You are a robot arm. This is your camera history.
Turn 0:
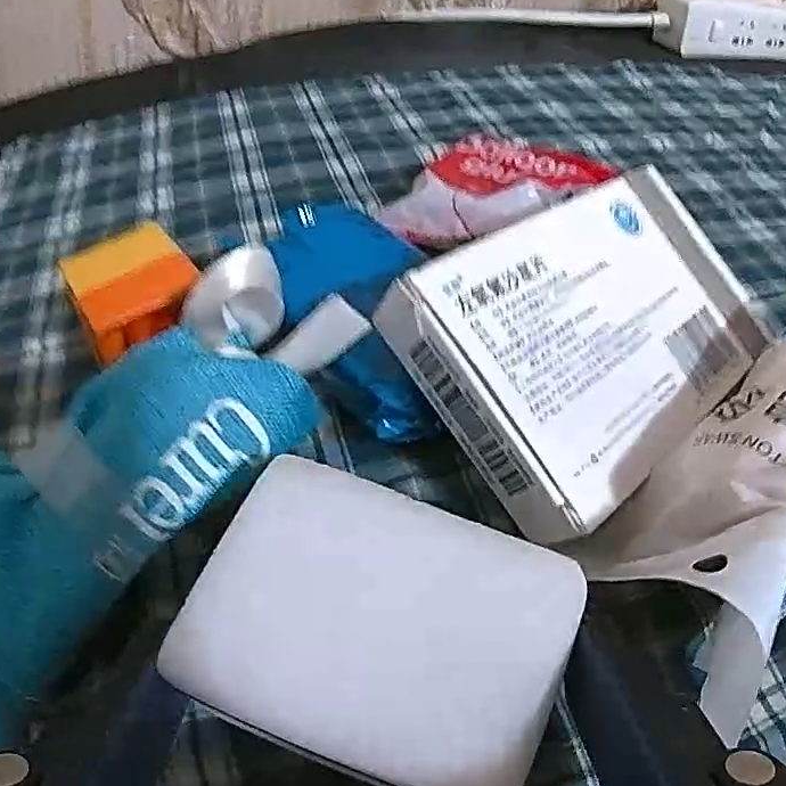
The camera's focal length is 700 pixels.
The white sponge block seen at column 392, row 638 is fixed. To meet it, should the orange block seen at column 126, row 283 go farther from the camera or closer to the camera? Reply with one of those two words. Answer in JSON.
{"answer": "closer"}
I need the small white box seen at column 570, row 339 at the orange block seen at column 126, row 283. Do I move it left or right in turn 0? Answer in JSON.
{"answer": "left"}
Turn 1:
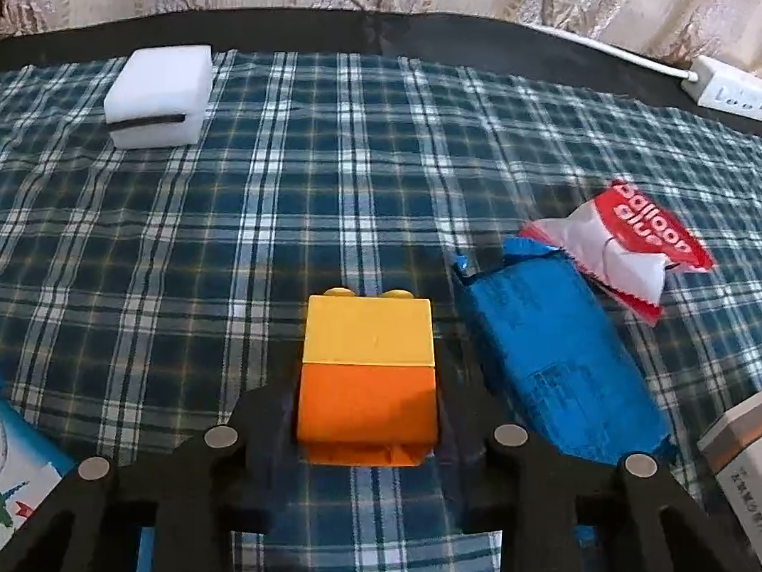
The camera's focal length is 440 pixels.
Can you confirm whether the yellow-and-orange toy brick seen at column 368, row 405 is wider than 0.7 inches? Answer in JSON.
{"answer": true}
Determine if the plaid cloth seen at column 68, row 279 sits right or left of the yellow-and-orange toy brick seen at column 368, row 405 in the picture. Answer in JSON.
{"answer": "left"}
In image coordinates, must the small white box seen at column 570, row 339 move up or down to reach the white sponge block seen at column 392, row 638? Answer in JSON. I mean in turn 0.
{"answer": "down"}
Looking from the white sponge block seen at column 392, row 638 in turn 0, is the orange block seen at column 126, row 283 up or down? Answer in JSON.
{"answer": "up"}
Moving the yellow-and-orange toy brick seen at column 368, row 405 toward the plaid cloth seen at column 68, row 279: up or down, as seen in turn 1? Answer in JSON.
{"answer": "up"}
